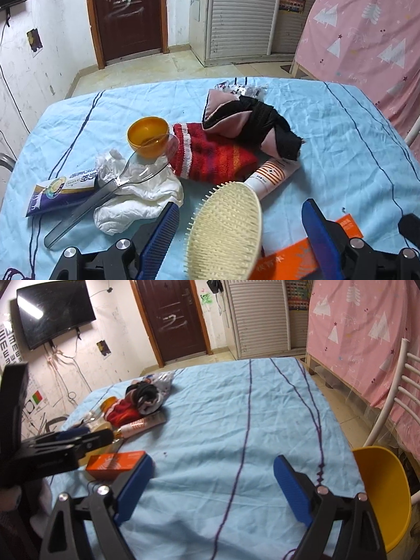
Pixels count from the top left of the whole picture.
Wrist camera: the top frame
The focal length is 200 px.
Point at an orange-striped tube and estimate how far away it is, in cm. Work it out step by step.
Pixel: (270, 176)
Endpoints: (263, 164), (281, 184)
Apparent size = √((281 − 263)² + (184 − 164)²) = 27 px
Real size ≈ 2.3 cm
Depth = focal length × real size ÷ apparent size = 200 × 2.3 ÷ 27 = 17.0 cm
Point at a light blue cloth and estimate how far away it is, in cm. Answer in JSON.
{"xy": [335, 140], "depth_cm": 22.3}
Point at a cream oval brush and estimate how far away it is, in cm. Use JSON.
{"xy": [225, 240], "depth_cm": 10.5}
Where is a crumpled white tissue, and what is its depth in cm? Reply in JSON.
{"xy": [134, 195], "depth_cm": 13.0}
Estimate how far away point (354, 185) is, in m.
0.179
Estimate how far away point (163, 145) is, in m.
0.163
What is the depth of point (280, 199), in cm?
16.4
